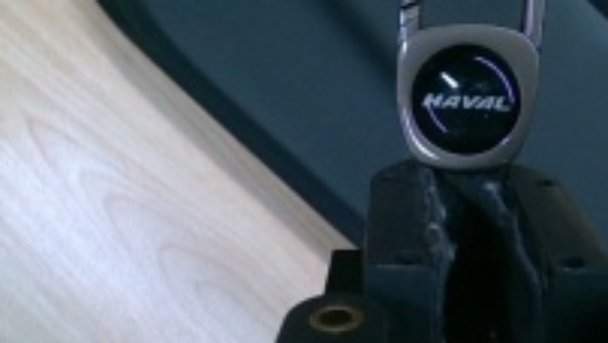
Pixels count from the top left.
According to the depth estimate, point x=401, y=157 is 268mm from the camera.
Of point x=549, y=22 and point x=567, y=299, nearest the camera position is point x=567, y=299.
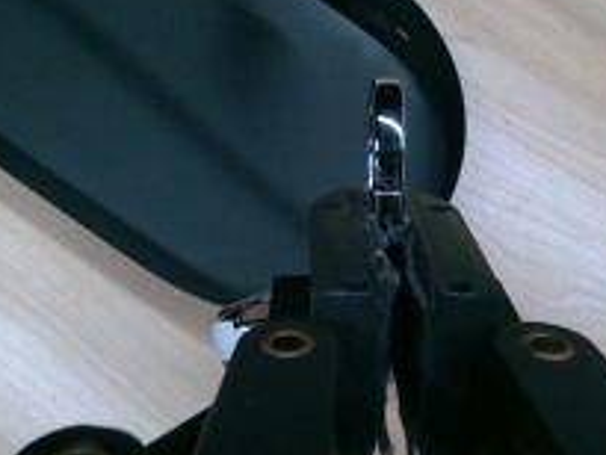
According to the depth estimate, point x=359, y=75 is 287mm from the camera.
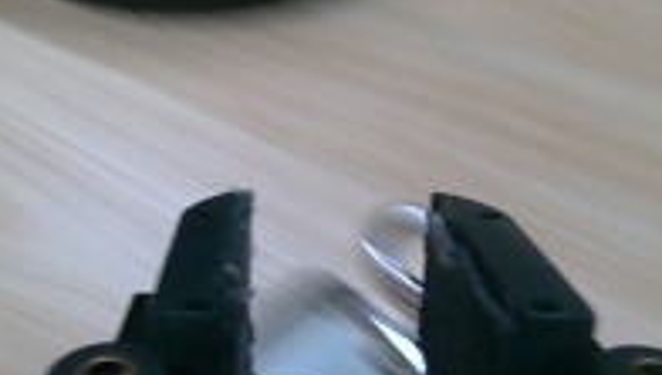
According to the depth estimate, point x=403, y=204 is 168mm from the camera.
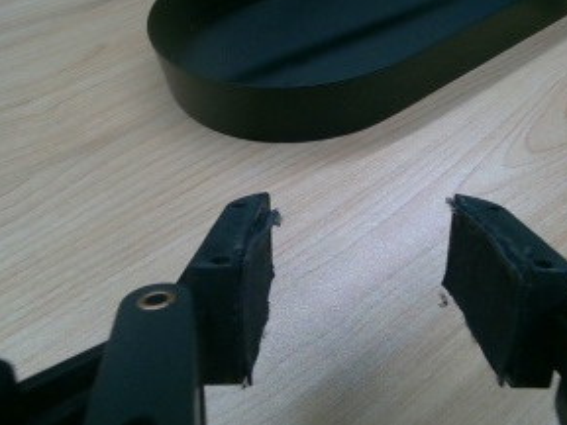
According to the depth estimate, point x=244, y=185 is 185mm from the camera.
